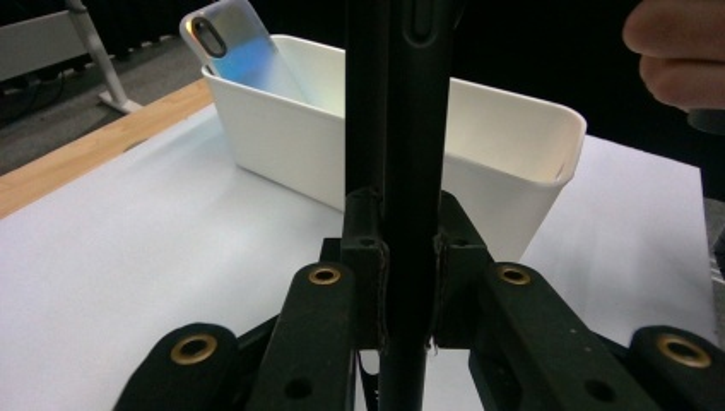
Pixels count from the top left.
(1) How far is the phone at [235, 41] from where the picture was taken? Reply in plain English.
Solution: Depth: 11.9 in.
(2) How far is the spot at [510, 338] from where the picture was taken? Reply in plain English.
Solution: Depth: 2.4 in.
(3) How far is the white bin at [479, 144] from where the picture was taken? Reply in plain English.
Solution: Depth: 12.1 in.
(4) How far is the spot at [176, 103] from where the picture was taken? Reply in plain English.
Solution: Depth: 18.8 in.
(5) How far is the spot at [123, 350] from where the picture was taken? Reply in plain English.
Solution: Depth: 8.8 in.
(6) How far is the spot at [144, 237] from where the picture was taken? Reply in plain English.
Solution: Depth: 11.4 in.
(7) How far is the spot at [636, 297] from me, looking through this camera? Reply in plain English.
Solution: Close to 10.3 in.
